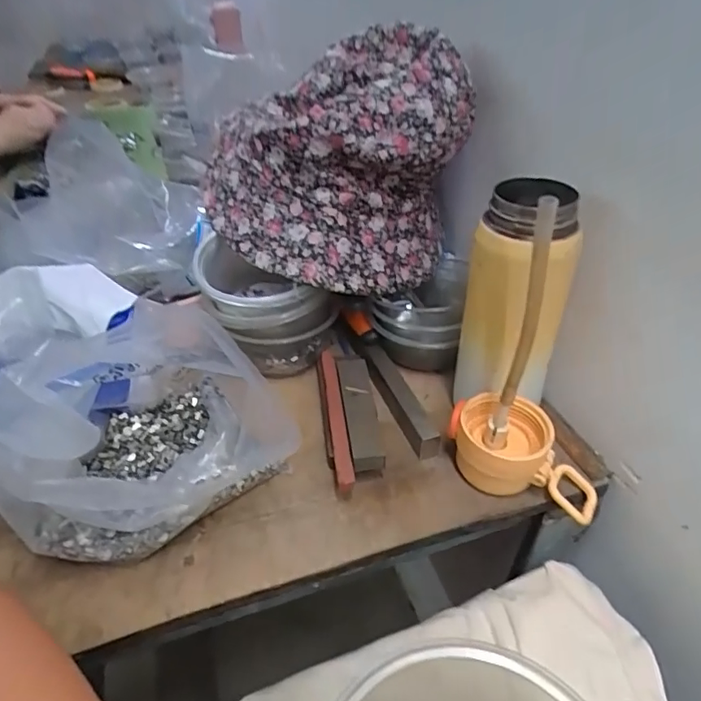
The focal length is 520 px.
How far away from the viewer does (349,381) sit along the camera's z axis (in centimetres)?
44.2

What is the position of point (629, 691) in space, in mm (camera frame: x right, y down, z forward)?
(168, 206, 316)

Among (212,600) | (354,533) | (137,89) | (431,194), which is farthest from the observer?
(137,89)

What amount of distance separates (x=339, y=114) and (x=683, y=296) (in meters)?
0.353

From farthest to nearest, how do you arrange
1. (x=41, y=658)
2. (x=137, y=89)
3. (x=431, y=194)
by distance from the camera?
(x=137, y=89) > (x=431, y=194) > (x=41, y=658)

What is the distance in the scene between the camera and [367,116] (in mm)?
369

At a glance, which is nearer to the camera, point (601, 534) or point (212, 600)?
point (212, 600)

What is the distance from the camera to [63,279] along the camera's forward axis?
378mm

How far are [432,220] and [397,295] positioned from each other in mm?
92

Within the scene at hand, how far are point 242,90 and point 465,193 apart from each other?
306mm

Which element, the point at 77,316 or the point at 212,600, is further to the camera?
the point at 77,316

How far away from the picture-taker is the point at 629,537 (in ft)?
1.776

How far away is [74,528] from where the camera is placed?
13.00 inches

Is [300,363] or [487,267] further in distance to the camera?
[300,363]

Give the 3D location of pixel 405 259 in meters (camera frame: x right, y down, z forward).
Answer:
(0.049, -0.082, 0.466)

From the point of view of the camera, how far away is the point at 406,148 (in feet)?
1.267

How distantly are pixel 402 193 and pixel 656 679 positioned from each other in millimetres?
389

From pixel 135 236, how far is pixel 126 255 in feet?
0.120

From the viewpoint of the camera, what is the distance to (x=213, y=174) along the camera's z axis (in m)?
0.482

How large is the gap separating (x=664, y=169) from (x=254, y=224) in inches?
12.38

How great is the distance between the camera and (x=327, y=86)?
435 millimetres

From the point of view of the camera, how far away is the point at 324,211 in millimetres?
411

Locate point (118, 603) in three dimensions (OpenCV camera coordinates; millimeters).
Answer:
(-144, 156, 324)
